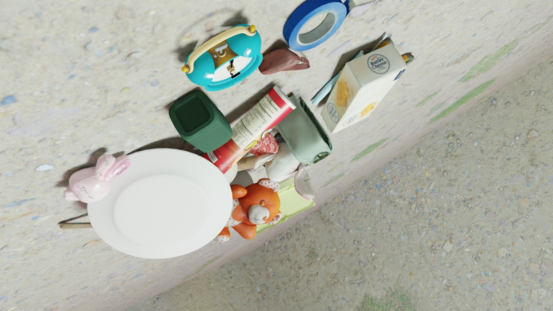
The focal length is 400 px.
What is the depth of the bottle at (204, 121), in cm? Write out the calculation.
Edges: (181, 97), (218, 147)
Actual size parallel to the image plane ≈ 9.5 cm
Apparent size = √((218 - 181)² + (147 - 97)²) = 62 px
Distance = focal length × actual size / apparent size = 400 × 9.5 / 62 = 61.3 cm
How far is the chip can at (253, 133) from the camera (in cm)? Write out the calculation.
Edges: (214, 164), (286, 95)
Actual size parallel to the image plane ≈ 17.3 cm
Apparent size = √((286 - 214)² + (164 - 95)²) = 100 px
Distance = focal length × actual size / apparent size = 400 × 17.3 / 100 = 69.2 cm
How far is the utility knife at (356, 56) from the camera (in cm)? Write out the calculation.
Edges: (330, 83), (386, 32)
Actual size parallel to the image plane ≈ 14.6 cm
Apparent size = √((386 - 330)² + (83 - 32)²) = 76 px
Distance = focal length × actual size / apparent size = 400 × 14.6 / 76 = 76.8 cm
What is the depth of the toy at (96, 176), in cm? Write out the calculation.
Edges: (65, 199), (129, 159)
Actual size parallel to the image plane ≈ 11.3 cm
Apparent size = √((129 - 65)² + (199 - 159)²) = 75 px
Distance = focal length × actual size / apparent size = 400 × 11.3 / 75 = 60.3 cm
